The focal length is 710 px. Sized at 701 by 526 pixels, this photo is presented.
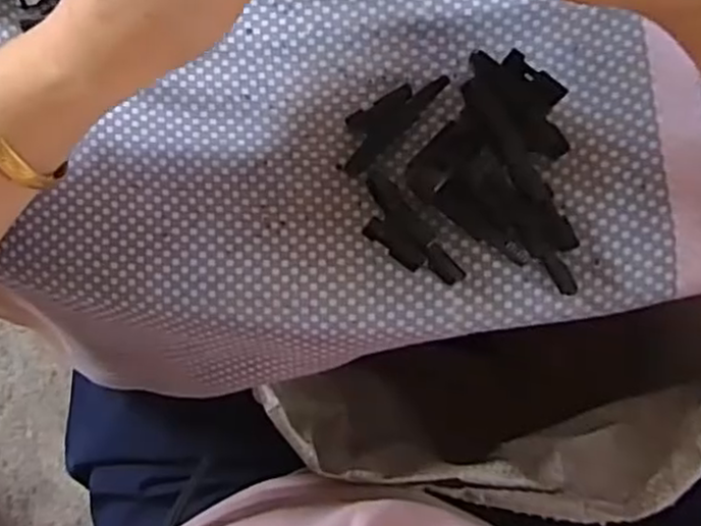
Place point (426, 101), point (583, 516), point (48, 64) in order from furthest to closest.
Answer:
point (583, 516) > point (426, 101) > point (48, 64)

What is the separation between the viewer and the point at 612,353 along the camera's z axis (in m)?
0.755

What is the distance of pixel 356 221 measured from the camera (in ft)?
1.015

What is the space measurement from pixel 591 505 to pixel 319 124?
332mm

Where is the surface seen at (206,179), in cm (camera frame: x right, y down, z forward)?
(-6.4, -3.7, 30.7)

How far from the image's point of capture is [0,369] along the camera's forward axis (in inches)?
44.04

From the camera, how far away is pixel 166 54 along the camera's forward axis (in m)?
0.227

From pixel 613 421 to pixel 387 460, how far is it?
0.159 m

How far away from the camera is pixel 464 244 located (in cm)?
31.0

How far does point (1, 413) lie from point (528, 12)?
3.568ft

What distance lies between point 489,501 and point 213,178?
1.056 feet

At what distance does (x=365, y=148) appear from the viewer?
1.003ft

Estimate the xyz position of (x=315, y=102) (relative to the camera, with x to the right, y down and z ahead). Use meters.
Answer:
(-0.016, -0.071, 0.310)

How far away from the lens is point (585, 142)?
31.2 cm

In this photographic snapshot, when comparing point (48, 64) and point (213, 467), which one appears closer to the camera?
point (48, 64)

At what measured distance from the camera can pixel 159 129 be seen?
308 mm

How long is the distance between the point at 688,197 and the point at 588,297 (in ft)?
0.188

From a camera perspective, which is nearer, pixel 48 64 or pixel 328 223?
pixel 48 64

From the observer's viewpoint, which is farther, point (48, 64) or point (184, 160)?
point (184, 160)

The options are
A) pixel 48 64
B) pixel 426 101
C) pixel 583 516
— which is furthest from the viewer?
pixel 583 516

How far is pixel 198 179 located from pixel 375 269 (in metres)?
0.086

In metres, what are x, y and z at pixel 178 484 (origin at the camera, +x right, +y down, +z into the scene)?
(-0.127, 0.162, 0.524)

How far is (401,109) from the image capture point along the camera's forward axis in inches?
11.91
